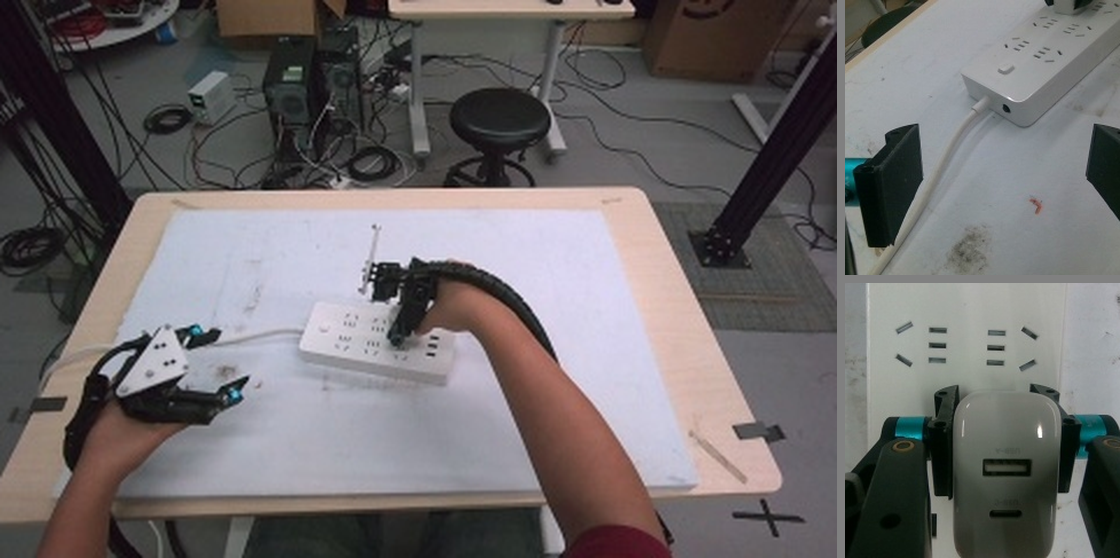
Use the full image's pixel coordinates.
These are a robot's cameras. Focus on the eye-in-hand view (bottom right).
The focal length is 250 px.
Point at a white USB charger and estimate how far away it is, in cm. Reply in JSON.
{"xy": [1006, 477], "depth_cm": 7.9}
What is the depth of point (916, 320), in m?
0.105
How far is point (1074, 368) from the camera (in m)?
0.138
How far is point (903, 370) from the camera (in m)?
0.108
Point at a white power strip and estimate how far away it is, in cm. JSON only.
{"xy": [972, 317], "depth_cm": 10.6}
